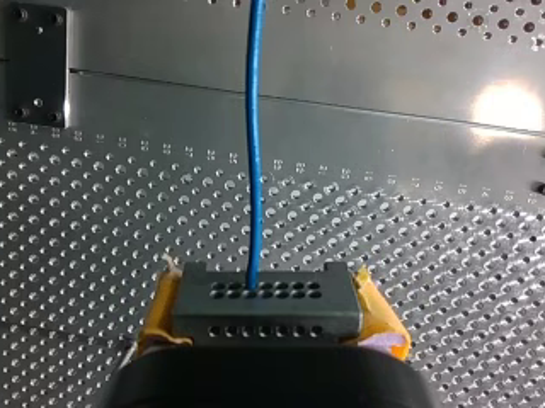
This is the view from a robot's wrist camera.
Please verify whether the lens is less than 230 millimeters from point <339, 232>. Write 1 for yes and 0 for no. 0
Please verify whether the lens is less than 200 millimeters from point <229, 257>. Write 1 for yes and 0 for no. 0
Please verify whether the lens is less than 200 millimeters from point <307, 187>. Write 1 for yes and 0 for no. 0
Please verify whether the lens is less than 200 millimeters from point <108, 19>. Write 1 for yes and 0 for no. 0
Please verify whether the lens is less than 700 millimeters from point <36, 133>. Write 1 for yes and 0 for no. 1
Please verify whether the lens is less than 1000 millimeters from point <94, 260>. Write 1 for yes and 0 for no. 1
Quick check: how far is point <108, 19> from point <307, 187> (millimeters)? Digits only. 219
camera to point <527, 28> distance pls
In millimeters, please. Digits only. 412
